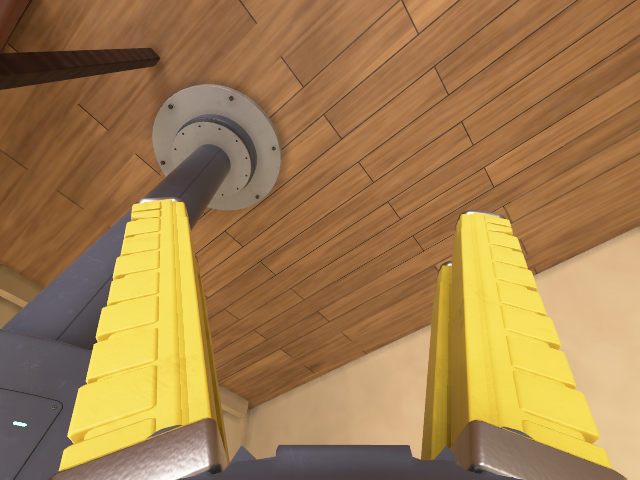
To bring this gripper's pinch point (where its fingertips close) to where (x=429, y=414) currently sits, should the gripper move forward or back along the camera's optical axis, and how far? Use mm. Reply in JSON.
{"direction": "back", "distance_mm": 54}

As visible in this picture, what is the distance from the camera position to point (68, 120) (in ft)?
4.049

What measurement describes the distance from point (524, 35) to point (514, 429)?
4.917 ft

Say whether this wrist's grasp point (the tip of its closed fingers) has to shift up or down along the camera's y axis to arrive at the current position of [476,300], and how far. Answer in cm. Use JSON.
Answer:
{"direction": "down", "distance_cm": 1.7}

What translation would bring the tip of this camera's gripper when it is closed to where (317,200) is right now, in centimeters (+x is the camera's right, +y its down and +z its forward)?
(-1.4, -19.6, 131.4)

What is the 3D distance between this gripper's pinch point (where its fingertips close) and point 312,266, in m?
1.553

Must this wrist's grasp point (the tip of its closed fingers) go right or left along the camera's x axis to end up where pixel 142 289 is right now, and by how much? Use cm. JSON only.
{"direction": "left", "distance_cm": 5.0}

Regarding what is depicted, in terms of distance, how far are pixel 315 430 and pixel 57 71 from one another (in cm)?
221.6

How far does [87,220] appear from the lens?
1499 mm

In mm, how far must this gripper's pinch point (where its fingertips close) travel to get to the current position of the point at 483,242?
70

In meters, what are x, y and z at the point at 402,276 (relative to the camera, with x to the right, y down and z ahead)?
(0.487, 0.215, 1.747)

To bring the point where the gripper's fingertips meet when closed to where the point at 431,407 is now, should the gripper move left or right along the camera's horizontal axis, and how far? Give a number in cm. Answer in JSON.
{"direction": "right", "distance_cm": 3.4}

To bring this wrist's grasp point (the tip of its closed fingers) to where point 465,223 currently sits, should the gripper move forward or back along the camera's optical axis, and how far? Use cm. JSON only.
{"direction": "back", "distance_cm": 2.0}

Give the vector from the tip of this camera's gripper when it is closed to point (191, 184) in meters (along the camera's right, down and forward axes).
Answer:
(-0.384, -0.166, 0.735)

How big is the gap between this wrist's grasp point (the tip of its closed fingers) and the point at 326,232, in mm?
1420

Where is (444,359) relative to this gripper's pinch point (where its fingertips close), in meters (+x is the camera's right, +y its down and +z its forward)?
(0.043, 0.042, -0.042)

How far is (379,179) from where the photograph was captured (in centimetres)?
140.6

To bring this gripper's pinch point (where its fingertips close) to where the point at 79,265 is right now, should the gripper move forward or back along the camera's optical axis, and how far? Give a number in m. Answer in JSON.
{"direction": "forward", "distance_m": 0.386}

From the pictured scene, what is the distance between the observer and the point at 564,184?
1.438 meters

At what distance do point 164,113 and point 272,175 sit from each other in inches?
19.09
